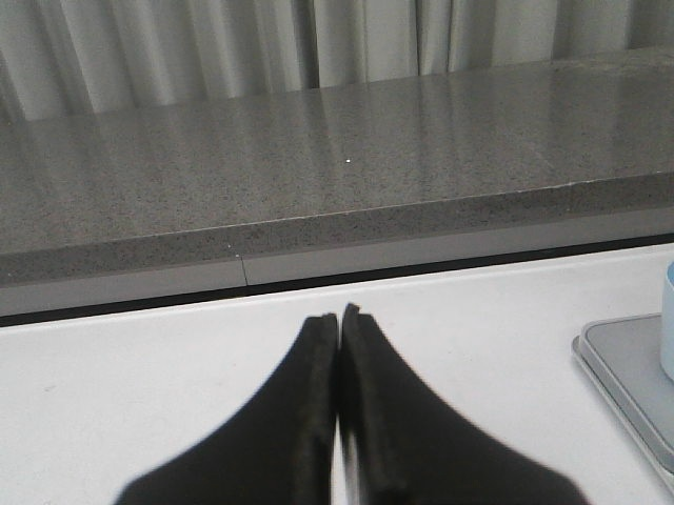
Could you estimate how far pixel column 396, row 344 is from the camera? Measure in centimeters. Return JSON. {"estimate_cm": 51.1}
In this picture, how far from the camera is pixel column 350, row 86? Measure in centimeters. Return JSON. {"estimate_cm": 111.9}
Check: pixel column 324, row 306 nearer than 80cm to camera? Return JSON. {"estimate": true}
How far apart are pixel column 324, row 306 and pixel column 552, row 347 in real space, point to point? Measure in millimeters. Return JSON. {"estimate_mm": 233}
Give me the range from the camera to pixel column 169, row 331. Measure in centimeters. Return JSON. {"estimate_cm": 56.4}
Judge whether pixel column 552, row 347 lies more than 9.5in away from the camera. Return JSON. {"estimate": true}
